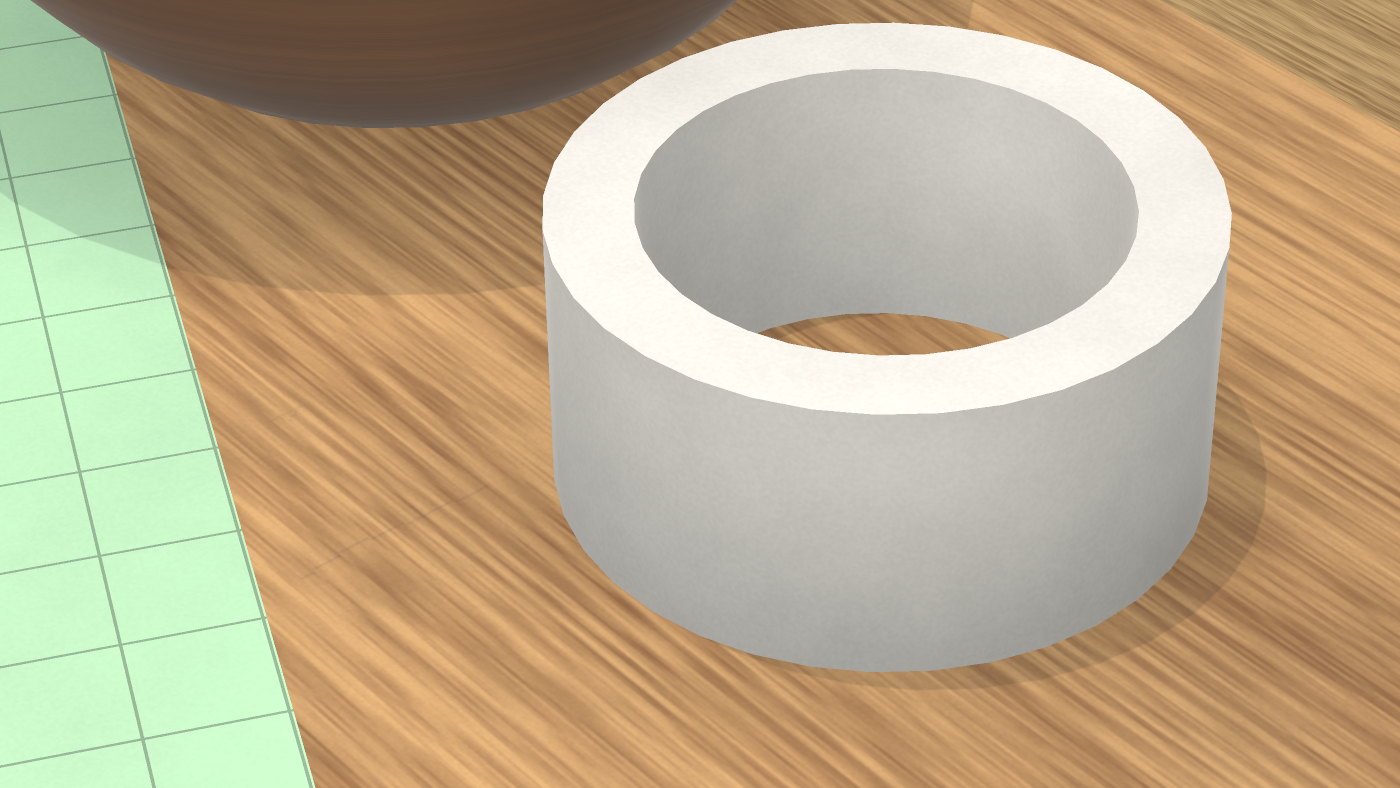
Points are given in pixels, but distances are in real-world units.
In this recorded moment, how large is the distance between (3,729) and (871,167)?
16.6 cm

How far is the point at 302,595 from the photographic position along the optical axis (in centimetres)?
57.0

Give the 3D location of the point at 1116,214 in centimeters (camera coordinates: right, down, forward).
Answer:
(6.4, -2.8, 58.1)

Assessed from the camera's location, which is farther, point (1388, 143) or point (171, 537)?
point (1388, 143)

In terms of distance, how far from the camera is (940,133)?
603 mm

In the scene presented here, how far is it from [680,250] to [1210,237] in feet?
0.289

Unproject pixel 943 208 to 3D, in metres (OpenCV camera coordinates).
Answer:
(0.040, -0.030, 0.611)

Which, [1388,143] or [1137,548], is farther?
[1388,143]

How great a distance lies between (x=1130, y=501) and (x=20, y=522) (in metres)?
0.172

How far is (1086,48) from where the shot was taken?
691 millimetres

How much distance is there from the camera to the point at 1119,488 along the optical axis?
54.9cm

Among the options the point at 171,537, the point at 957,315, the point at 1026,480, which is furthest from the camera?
the point at 957,315

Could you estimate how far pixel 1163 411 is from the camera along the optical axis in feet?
1.800

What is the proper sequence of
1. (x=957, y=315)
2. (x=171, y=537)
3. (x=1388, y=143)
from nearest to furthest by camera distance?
(x=171, y=537), (x=957, y=315), (x=1388, y=143)

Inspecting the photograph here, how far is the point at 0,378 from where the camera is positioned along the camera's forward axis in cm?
61.4

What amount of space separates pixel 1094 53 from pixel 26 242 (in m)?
0.196

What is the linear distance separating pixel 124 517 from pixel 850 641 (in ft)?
0.387

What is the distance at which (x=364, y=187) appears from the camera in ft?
2.158

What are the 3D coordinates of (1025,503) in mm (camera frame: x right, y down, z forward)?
(47, 16, 540)

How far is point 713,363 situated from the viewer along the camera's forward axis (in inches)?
21.09

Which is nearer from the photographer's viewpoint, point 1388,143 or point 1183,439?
point 1183,439

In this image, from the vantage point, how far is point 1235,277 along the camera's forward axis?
63.3cm

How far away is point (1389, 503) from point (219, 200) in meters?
0.210
